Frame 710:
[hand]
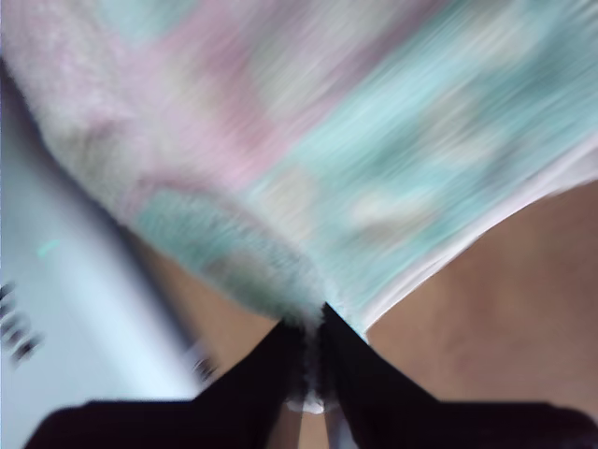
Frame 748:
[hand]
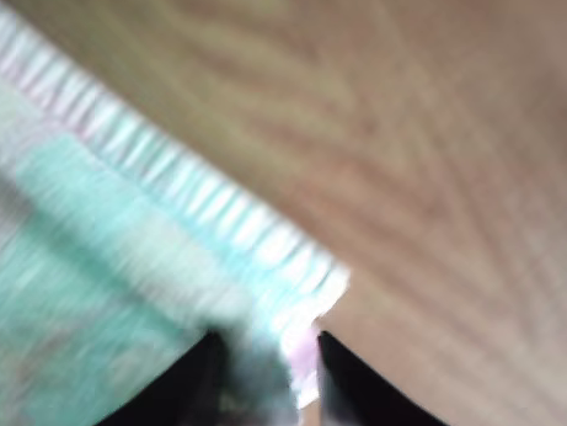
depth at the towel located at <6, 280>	14 cm
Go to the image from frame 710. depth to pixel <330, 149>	19 cm
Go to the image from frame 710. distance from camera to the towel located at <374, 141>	19 cm
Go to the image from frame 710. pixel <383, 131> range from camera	18 cm
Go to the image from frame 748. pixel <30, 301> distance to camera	14 cm
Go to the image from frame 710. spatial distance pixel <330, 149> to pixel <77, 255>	16 cm
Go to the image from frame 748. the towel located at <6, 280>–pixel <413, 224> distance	11 cm
